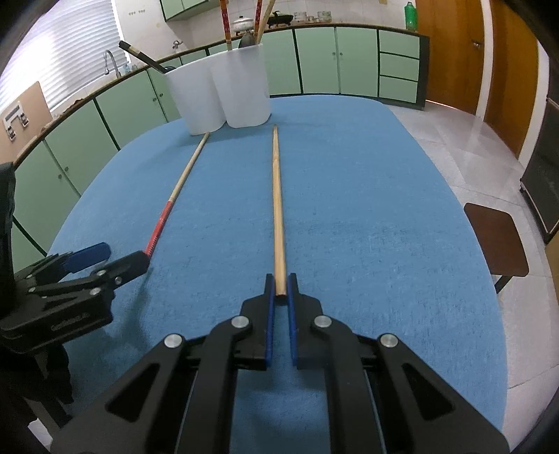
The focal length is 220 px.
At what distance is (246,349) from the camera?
6.6cm

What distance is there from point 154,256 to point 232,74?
0.785 ft

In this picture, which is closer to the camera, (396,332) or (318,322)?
(318,322)

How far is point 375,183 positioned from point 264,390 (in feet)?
0.599

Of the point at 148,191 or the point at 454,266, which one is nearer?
the point at 454,266

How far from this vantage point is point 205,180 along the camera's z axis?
218 mm

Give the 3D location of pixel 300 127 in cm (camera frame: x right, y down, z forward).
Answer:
(2.7, -13.5, 26.5)

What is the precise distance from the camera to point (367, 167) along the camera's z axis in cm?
19.4

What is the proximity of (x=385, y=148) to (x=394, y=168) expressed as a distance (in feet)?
0.133

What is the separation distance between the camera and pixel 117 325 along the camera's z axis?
0.122 metres

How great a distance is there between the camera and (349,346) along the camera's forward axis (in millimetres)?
62

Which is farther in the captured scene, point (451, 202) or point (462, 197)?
point (462, 197)

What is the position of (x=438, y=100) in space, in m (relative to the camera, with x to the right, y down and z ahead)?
(1.814, -1.470, 1.597)

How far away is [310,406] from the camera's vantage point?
0.082m

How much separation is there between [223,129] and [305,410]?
35.3 centimetres

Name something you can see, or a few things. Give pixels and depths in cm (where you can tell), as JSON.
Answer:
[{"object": "red-handled chopstick", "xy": [174, 195], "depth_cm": 20.7}, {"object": "plain wooden chopstick", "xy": [277, 206], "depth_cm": 16.8}, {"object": "brown stool", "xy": [496, 244]}]

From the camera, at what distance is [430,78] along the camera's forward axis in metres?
1.458

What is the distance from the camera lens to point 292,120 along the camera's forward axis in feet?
0.938
